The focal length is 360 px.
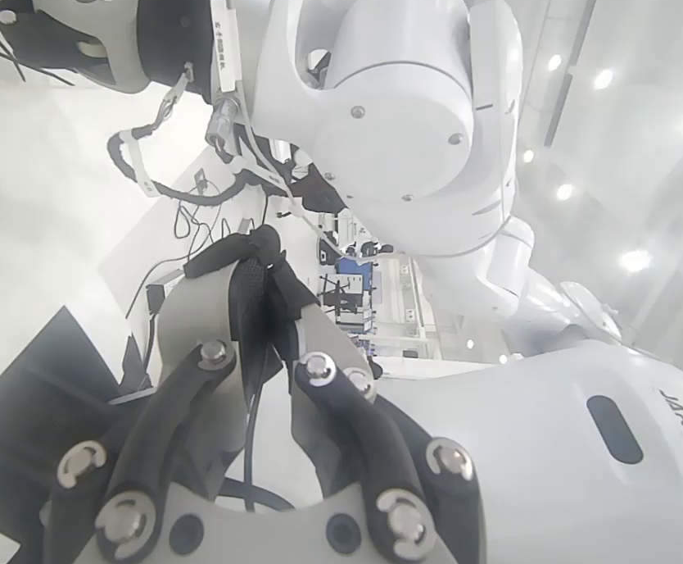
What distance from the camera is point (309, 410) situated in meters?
0.09

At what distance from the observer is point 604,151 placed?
5.06 m

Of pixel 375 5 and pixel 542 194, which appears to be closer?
pixel 375 5

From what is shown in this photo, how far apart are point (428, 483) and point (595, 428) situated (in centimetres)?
42.8

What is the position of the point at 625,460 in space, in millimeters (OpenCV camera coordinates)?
(251, 163, 395)

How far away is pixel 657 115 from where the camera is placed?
453.1 cm

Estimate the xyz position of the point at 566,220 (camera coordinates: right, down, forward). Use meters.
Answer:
(2.928, -0.849, 5.606)

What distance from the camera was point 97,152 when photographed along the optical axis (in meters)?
0.29

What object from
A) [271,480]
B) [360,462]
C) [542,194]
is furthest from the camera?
[542,194]

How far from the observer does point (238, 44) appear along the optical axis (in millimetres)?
156

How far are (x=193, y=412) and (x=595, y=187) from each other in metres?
6.12

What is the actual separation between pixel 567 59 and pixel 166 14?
649.1 centimetres

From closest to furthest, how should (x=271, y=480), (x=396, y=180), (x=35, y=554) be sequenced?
(x=396, y=180)
(x=271, y=480)
(x=35, y=554)

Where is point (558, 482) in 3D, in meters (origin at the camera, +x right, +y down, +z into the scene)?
(0.197, 0.190, 0.397)

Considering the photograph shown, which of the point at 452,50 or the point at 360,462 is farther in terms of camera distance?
the point at 452,50

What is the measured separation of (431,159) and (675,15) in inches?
229.73

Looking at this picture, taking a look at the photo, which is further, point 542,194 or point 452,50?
point 542,194

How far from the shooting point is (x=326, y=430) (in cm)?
8.3

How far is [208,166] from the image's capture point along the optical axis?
1866 mm

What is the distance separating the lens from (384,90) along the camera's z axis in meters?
0.16

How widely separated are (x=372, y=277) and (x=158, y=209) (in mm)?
4405

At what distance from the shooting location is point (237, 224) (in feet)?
7.66

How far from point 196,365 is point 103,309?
76.8 cm
